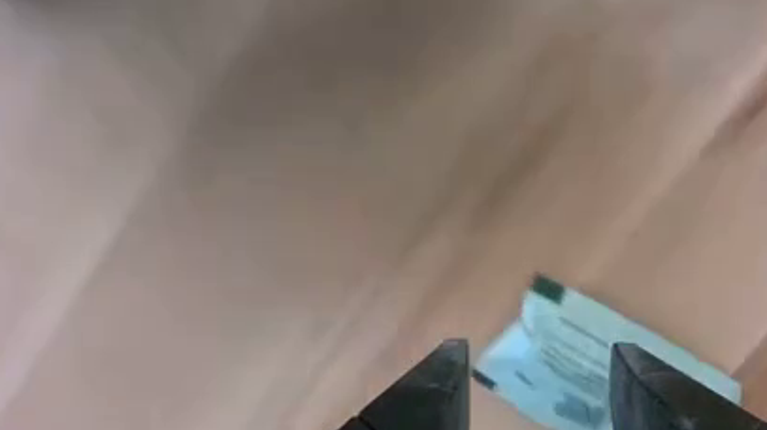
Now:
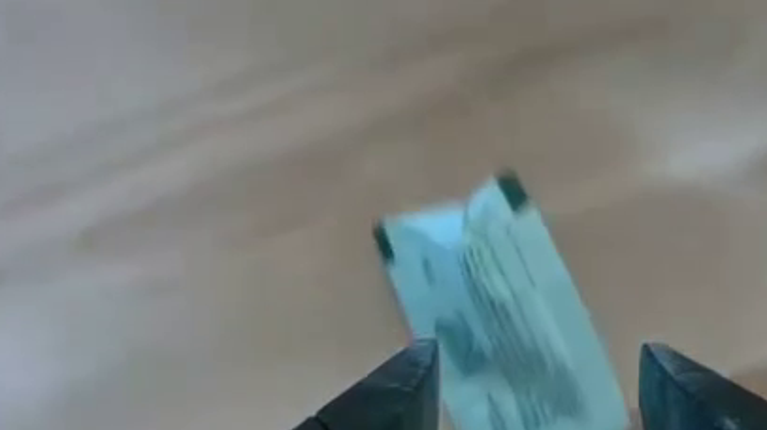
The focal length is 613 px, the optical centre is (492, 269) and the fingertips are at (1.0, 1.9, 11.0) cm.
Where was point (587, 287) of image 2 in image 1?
[648, 320]
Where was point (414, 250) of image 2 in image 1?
[505, 370]
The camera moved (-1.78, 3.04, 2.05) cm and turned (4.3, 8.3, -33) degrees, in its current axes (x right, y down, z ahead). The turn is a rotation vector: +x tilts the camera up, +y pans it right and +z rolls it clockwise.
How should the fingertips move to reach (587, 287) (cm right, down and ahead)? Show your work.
Same point in image 1: (648, 320)
Lens distortion: small
With the camera's turn undone = (648, 320) rotated by (-4.3, -8.3, 33) degrees = (497, 414)
Disparity in y = 414 - 287 = 127 px
Pixels from centre = 414 - 269 = 145 px
Depth = (focal length × move down - pixels from centre × move ahead) / disparity = (613 × 3.04 - 145 × 2.05) / 127 = (1863.52 - 297.25) / 127 = 1566.27 / 127 = 12.3 cm
Right of the camera = (x - centre x) × depth / focal length = (587 - 492) × 12.3 / 613 = 1.9 cm
Down from the camera = (y - centre y) × depth / focal length = (287 - 269) × 12.3 / 613 = 0.4 cm
Offset = (right, down, depth) - fingertips = (1.9, 0.4, 12.3) - (1.0, 1.9, 11.0) = (0.9, -1.5, 1.3) cm
Between the fingers? no
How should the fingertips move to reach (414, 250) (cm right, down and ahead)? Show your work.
Same point in image 1: (505, 370)
Lens distortion: small
With the camera's turn undone = (505, 370) rotated by (-4.3, -8.3, 33) degrees = (348, 382)
Disparity in y = 382 - 250 = 132 px
Pixels from centre = 382 - 269 = 113 px
Depth = (focal length × move down - pixels from centre × move ahead) / disparity = (613 × 3.04 - 113 × 2.05) / 132 = (1863.52 - 231.65) / 132 = 1631.87 / 132 = 12.4 cm
Right of the camera = (x - centre x) × depth / focal length = (414 - 492) × 12.4 / 613 = -1.6 cm
Down from the camera = (y - centre y) × depth / focal length = (250 - 269) × 12.4 / 613 = -0.4 cm
Offset = (right, down, depth) - fingertips = (-1.6, -0.4, 12.4) - (1.0, 1.9, 11.0) = (-2.6, -2.3, 1.4) cm
Between the fingers? no
